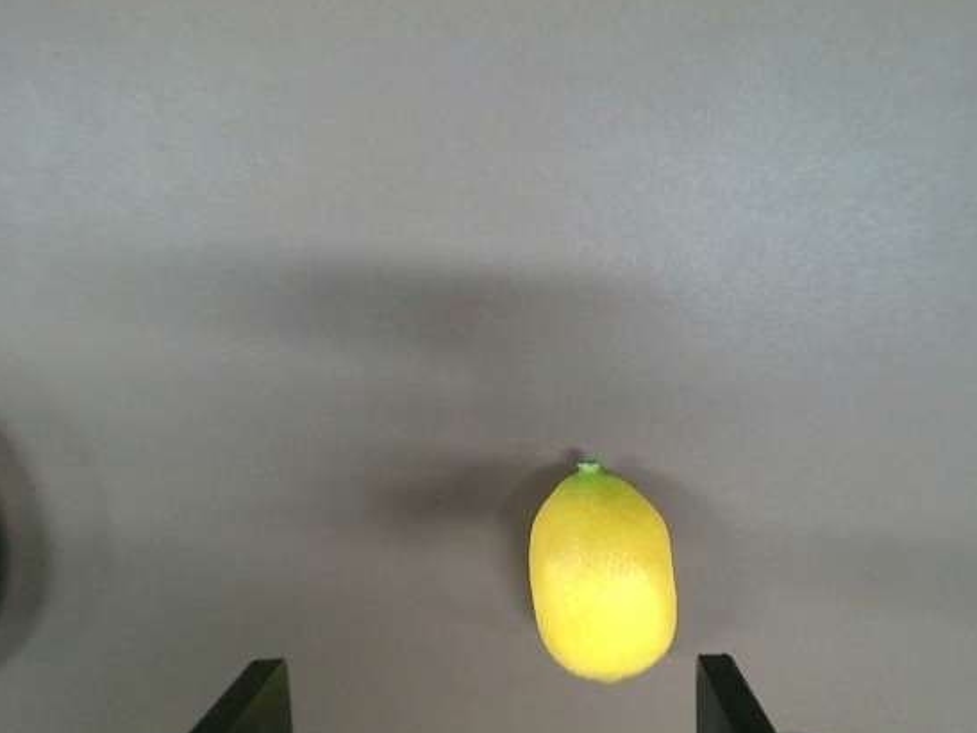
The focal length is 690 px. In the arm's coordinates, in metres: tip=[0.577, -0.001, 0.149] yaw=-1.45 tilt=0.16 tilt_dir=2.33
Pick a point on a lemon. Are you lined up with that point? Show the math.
Lemon: pixel (601, 569)
Where the gripper would land: (546, 504)
Gap right in the picture ≈ 0.022 m
Gap up in the picture ≈ -0.018 m
Picture right, in the arm's axes = (cos(yaw), sin(yaw)) = (cos(-1.45), sin(-1.45)) = (0.121, -0.993)
Picture up, in the arm's axes = (-sin(yaw), cos(yaw)) = (0.993, 0.121)
Move = gap right * picture right + gap up * picture up = 0.022 * (0.121, -0.993) + (-0.018) * (0.993, 0.121) = (-0.015, -0.024) m
Target = tip + move = (0.577, -0.001) + (-0.015, -0.024) = (0.562, -0.025) m
Length of the move = sqrt((-0.015)^2 + (-0.024)^2) = 0.028 m
Lined up (within 0.02 m)? 0.028 >= 0.02, so no
